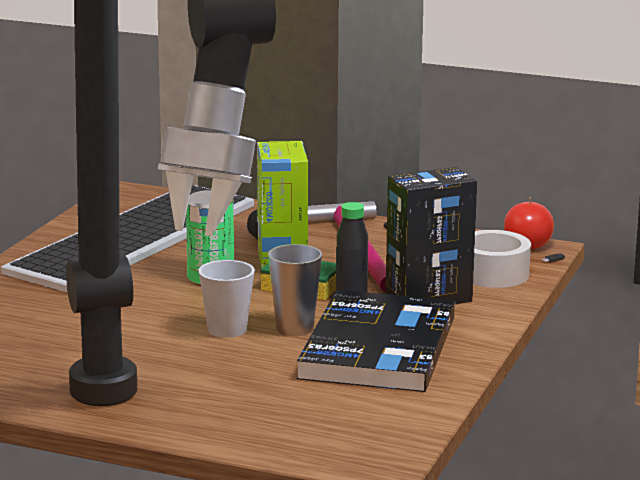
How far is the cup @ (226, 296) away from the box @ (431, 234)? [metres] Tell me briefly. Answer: Approximately 0.29 meters.
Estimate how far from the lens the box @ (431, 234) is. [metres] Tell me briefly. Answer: Roughly 2.41 meters.
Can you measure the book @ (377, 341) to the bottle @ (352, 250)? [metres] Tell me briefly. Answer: Looks like 0.19 meters.
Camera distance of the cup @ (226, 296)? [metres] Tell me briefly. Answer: 2.33 meters or so.
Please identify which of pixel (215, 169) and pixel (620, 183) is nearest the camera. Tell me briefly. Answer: Pixel (215, 169) is the nearer one.
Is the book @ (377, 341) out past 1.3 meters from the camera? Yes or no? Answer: yes
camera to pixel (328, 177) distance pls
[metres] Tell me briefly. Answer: 3.80 meters.
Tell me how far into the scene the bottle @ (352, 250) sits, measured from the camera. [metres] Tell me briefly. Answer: 2.43 meters.
